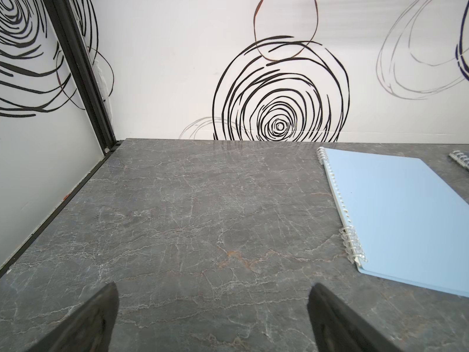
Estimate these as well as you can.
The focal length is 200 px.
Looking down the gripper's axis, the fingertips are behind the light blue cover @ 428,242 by 12.3 centimeters.
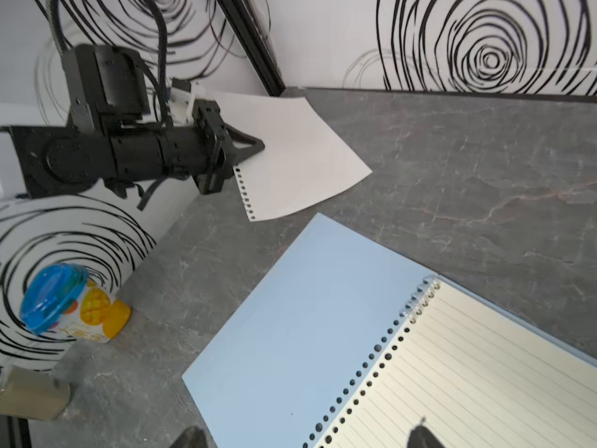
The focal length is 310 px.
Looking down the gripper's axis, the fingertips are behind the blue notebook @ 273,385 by 17.6 centimeters.
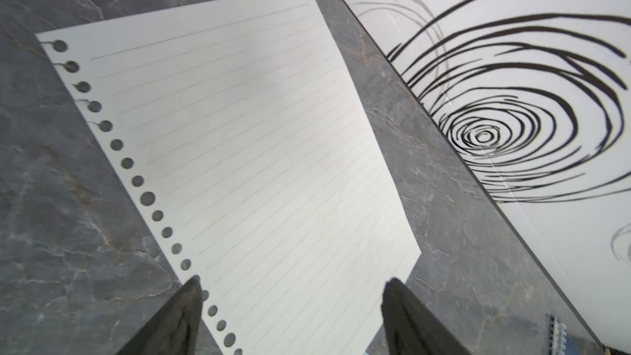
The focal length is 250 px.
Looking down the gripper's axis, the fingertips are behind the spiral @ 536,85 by 18.8 centimeters.
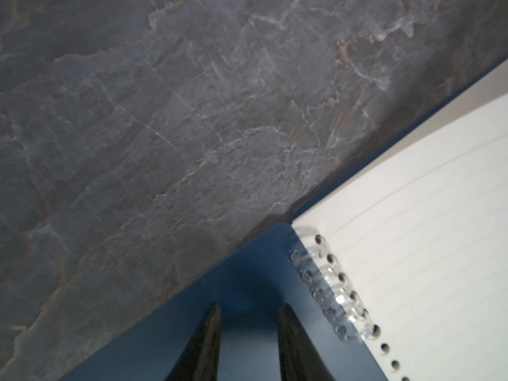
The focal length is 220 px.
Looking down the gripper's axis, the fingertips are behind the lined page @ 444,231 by 2.2 centimeters.
